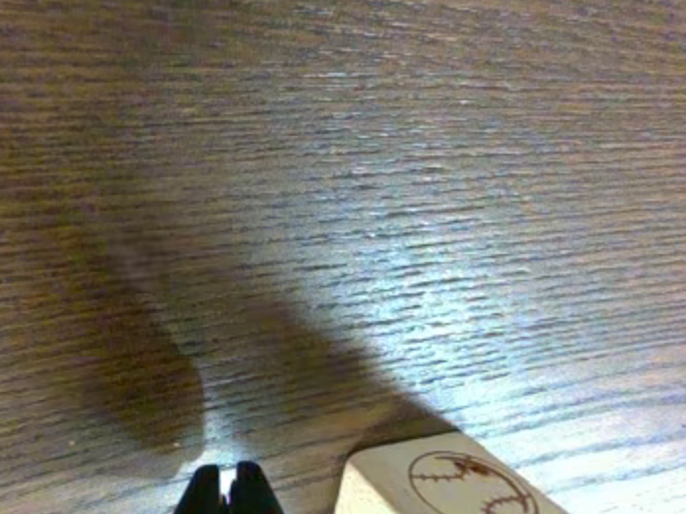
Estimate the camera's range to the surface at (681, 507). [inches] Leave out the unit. 7.5
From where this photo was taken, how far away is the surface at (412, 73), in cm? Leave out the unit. 9.6
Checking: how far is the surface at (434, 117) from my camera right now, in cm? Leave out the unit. 10.0
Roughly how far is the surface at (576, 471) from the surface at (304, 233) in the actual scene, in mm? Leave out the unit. 100
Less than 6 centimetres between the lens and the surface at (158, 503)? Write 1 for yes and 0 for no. 0
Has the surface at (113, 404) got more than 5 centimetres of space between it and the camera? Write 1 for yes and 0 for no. 1
